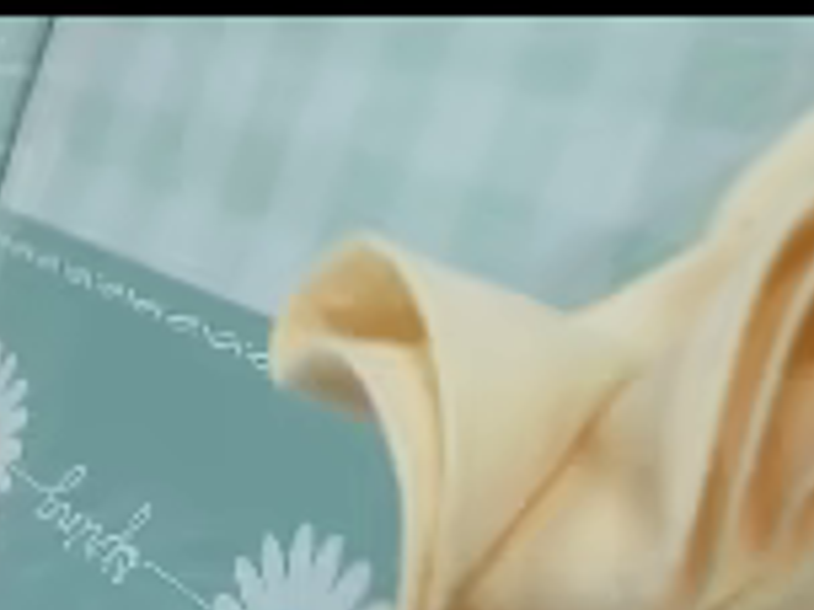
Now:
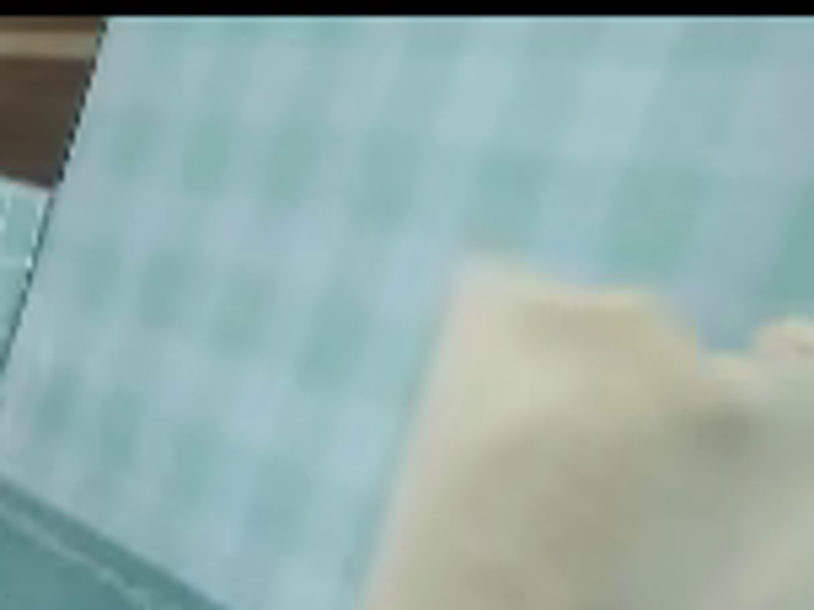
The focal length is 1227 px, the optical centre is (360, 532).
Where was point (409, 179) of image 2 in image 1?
out of view
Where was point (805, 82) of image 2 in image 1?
out of view
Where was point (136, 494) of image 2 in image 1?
[179, 213]
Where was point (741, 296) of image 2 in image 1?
out of view
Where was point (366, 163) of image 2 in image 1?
out of view
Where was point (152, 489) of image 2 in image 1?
[198, 204]
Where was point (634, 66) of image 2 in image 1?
out of view
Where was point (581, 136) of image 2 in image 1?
out of view
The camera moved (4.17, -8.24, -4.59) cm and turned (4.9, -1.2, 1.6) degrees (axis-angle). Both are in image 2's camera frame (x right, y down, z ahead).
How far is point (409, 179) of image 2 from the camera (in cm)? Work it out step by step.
Same point in image 1: out of view, so can't triangulate
Depth ≈ 55.5 cm
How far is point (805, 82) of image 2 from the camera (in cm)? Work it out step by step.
Same point in image 1: out of view, so can't triangulate
Depth ≈ 41.7 cm
